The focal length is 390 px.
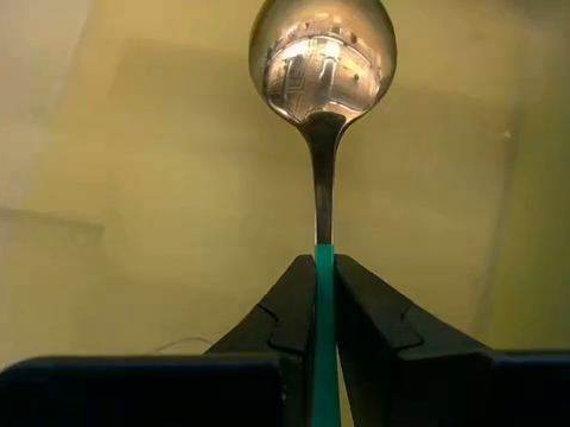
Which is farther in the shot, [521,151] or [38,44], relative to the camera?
[38,44]

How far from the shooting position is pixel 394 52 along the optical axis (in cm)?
11.3

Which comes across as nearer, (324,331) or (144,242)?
(324,331)

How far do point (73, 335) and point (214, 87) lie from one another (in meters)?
0.10

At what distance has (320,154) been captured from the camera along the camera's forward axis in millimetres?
101

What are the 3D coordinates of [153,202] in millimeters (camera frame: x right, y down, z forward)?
(-48, -4, 142)

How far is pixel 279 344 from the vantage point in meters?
0.06

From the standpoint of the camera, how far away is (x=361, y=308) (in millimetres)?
77

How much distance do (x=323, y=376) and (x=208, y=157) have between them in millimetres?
89

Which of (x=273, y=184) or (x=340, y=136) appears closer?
(x=340, y=136)

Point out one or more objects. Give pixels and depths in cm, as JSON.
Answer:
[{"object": "green-handled spoon", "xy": [322, 71], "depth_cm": 10.0}]

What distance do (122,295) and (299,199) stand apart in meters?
0.07

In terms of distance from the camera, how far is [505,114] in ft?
0.45

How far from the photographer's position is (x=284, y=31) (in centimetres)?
10.1

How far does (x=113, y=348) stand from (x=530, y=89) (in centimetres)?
17.4

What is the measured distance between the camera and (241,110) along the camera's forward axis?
14.5cm

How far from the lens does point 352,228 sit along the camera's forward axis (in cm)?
13.6

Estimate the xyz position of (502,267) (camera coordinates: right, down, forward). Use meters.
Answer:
(0.074, 0.018, 0.128)
